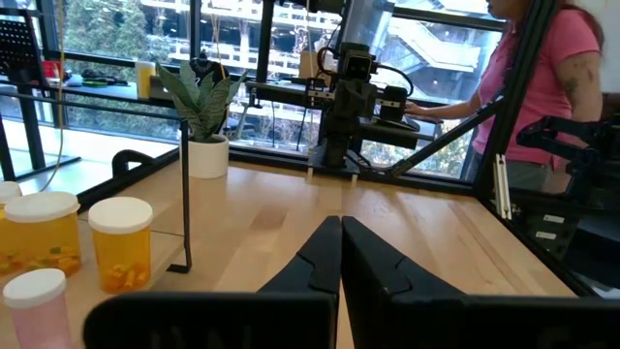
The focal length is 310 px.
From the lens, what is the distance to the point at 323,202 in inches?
24.24

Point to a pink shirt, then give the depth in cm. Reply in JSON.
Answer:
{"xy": [547, 87], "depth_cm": 77.2}

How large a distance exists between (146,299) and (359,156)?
809 millimetres

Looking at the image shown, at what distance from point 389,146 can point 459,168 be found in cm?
37.1

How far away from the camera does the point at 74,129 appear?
3.270m

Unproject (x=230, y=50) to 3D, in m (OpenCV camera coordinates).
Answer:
(-0.828, -1.268, 3.126)

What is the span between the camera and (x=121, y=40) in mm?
3024

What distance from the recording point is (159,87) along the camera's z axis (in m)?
1.921

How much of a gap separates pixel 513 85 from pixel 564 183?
0.308 m

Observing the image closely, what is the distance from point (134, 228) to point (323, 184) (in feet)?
1.605

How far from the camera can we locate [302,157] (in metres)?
0.820

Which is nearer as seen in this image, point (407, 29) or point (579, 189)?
point (579, 189)

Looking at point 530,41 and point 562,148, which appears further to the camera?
point 562,148

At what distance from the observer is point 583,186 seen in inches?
29.23

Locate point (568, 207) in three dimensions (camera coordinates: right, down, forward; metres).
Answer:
(0.611, 0.072, 0.742)

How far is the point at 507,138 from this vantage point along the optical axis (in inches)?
27.91

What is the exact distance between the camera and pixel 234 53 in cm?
313.0

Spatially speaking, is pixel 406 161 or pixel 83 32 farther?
pixel 83 32
